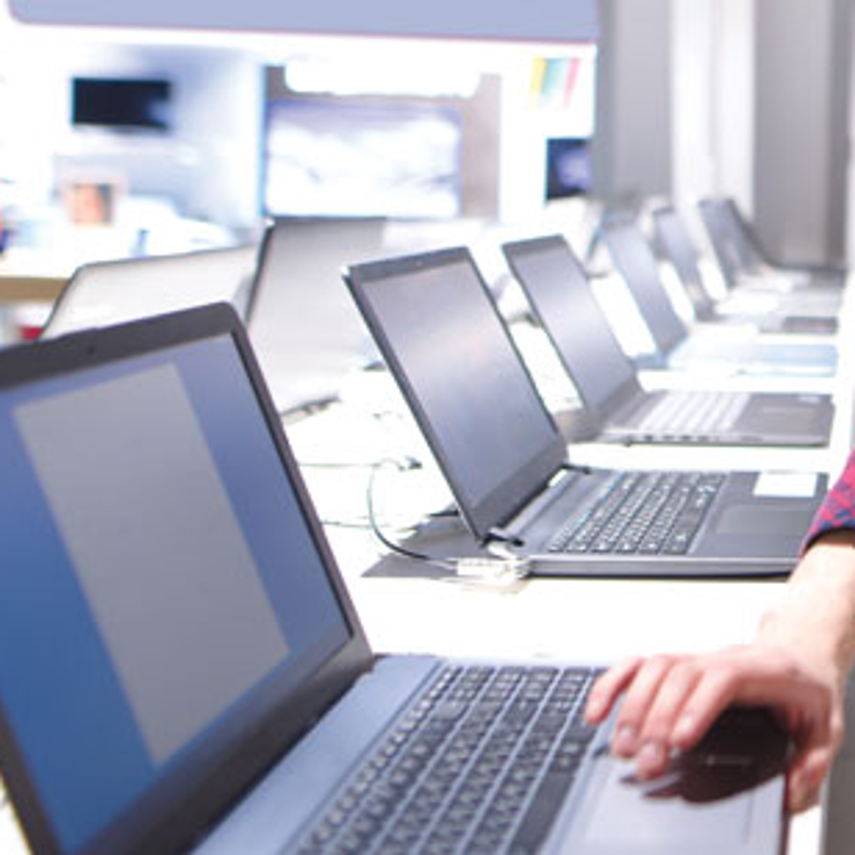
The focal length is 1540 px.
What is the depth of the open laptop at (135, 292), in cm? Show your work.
Endpoints: (53, 305), (253, 274)
Actual size ≈ 24.6 cm
Size in pixels = √((253 - 53)² + (305 - 274)²) = 202 px
Distance = focal length × actual size / size in pixels = 1540 × 24.6 / 202 = 187.5 cm
